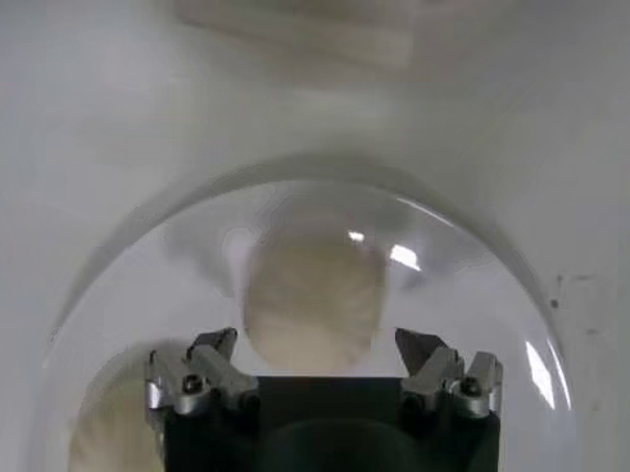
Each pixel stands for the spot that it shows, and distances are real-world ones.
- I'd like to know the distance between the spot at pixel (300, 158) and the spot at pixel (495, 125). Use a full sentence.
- A string stretched from the spot at pixel (300, 158) to the spot at pixel (495, 125) would measure 12.9 cm.
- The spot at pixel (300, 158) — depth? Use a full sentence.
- As far as I can tell, the spot at pixel (300, 158) is 26.3 cm from the camera.
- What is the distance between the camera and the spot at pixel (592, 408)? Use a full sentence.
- The spot at pixel (592, 408) has a depth from the camera of 27.5 cm.
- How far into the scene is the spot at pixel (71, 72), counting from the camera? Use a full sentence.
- The distance between the lens and the spot at pixel (71, 72) is 25.2 cm.
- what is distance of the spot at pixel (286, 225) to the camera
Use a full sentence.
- Relative to the camera, the spot at pixel (286, 225) sits at a depth of 24.6 cm.
